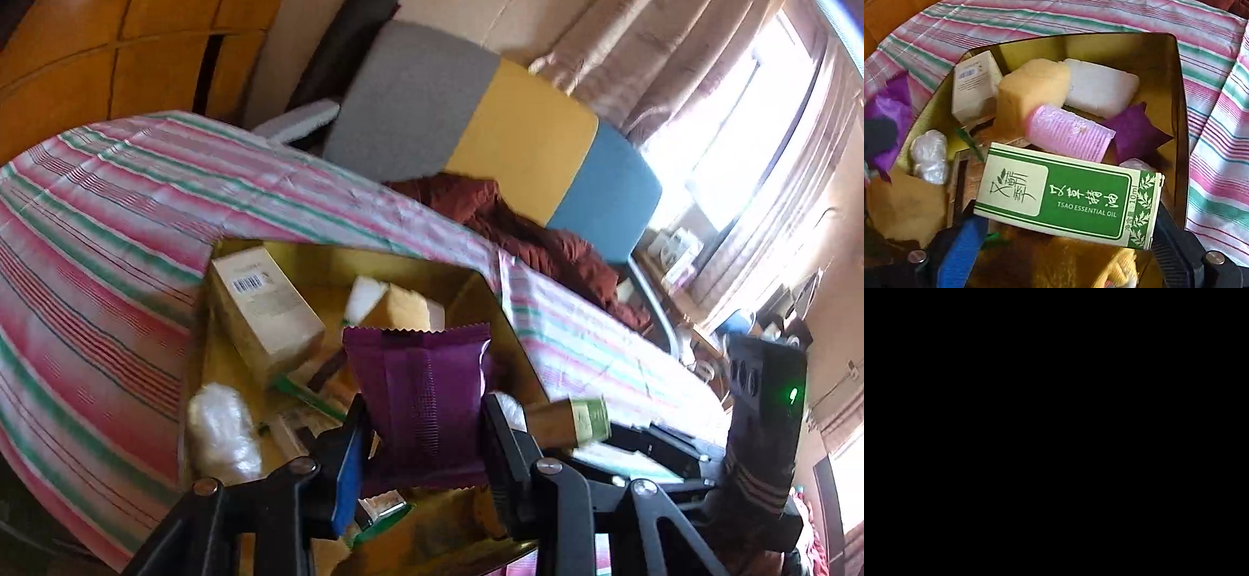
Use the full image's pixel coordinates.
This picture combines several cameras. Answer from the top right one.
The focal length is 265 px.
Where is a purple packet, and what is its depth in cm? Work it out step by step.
Pixel: (1134, 128)
Edges: (1122, 111), (1148, 155)
Size in the image = sqrt((1148 - 1122)**2 + (155 - 111)**2) = 51 px
True size ~ 4.4 cm
Depth = focal length * true size / size in the image = 265 * 4.4 / 51 = 22.9 cm
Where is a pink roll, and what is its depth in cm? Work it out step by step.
Pixel: (1070, 128)
Edges: (1026, 120), (1106, 149)
Size in the image = sqrt((1106 - 1026)**2 + (149 - 120)**2) = 85 px
True size ~ 6.6 cm
Depth = focal length * true size / size in the image = 265 * 6.6 / 85 = 20.6 cm
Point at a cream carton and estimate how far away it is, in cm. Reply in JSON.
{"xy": [974, 86], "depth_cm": 28.0}
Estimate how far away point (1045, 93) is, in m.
0.21
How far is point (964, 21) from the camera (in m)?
0.56
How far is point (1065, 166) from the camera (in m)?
0.10
